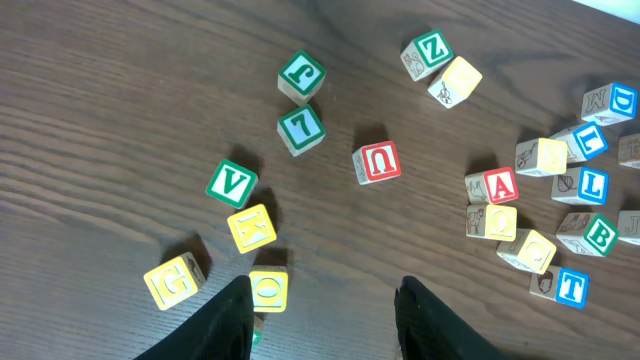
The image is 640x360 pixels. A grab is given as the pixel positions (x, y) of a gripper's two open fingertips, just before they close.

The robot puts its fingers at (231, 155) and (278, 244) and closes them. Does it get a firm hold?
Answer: Yes

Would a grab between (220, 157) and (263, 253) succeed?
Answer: Yes

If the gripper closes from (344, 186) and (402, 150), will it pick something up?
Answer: Yes

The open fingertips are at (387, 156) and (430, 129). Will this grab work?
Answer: No

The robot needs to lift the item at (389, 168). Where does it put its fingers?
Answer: [[329, 169], [412, 158]]

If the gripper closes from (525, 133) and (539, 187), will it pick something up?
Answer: Yes

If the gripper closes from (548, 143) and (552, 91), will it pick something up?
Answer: No

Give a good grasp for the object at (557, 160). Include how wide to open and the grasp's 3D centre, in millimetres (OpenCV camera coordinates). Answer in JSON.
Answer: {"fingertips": [[530, 126], [534, 195]], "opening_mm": 68, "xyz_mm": [208, -20, 319]}

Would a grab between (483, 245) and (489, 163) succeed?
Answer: Yes

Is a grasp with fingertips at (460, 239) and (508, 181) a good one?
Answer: Yes

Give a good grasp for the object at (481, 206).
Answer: [[459, 202], [510, 205]]

